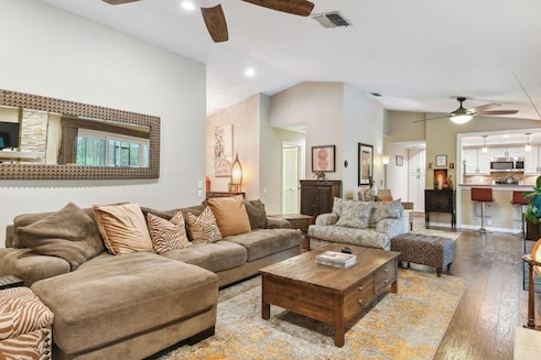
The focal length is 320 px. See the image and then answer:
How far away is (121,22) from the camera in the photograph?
408 centimetres

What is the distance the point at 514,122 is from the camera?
288 inches

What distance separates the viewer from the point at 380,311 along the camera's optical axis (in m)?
2.99

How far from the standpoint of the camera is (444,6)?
8.83 ft

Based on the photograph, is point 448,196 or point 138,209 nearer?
point 138,209

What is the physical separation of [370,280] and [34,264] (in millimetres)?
2676

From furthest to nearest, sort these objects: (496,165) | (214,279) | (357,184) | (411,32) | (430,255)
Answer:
(496,165)
(357,184)
(430,255)
(411,32)
(214,279)

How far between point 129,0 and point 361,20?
7.28 ft

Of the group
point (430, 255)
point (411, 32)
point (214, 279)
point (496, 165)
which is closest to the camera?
point (214, 279)

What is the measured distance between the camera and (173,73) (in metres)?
5.01

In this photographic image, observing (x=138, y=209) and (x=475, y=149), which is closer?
(x=138, y=209)

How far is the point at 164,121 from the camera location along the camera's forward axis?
194 inches

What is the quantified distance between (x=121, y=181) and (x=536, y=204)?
5129 millimetres

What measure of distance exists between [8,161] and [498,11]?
493cm

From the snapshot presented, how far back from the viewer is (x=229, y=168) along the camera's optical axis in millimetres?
7862

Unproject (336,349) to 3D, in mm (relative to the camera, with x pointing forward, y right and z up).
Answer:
(2330, 486, -1240)

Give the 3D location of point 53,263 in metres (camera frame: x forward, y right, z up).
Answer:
(2.44, -1.63, -0.63)

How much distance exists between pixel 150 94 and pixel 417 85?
441 centimetres

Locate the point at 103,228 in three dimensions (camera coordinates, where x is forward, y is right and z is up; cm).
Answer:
(315, -163, -47)

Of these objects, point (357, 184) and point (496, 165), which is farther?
point (496, 165)

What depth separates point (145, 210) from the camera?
363 centimetres

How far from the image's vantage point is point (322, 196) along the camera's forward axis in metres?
6.54

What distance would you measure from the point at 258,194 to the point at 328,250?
382 centimetres
